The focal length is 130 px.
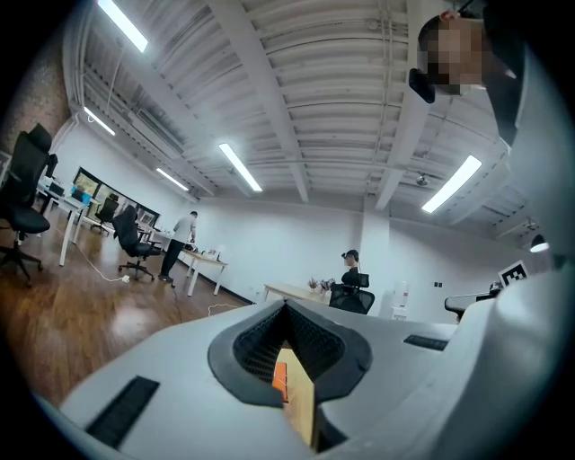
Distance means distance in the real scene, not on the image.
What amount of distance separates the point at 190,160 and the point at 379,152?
4.45 meters

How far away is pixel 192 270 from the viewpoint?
354.9 centimetres

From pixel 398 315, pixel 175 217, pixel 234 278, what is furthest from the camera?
pixel 175 217

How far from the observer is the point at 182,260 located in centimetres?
393.5

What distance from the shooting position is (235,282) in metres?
3.05

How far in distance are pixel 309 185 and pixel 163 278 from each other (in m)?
3.60

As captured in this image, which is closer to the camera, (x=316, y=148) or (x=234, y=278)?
(x=316, y=148)

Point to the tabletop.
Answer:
(301, 399)

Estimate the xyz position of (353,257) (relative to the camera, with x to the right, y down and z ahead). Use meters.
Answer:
(1.015, 0.445, 1.925)

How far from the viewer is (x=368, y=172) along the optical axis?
6.838ft

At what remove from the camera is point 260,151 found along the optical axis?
2.35m

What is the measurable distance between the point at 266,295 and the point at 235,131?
2.74m

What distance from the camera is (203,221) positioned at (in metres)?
4.08

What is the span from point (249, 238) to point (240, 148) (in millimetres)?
2065

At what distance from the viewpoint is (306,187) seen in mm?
2776

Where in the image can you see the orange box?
[280,378]

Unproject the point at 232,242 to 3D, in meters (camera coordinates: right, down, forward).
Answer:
(-1.454, 0.368, 3.450)

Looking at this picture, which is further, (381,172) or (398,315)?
(381,172)

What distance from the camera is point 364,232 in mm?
2401
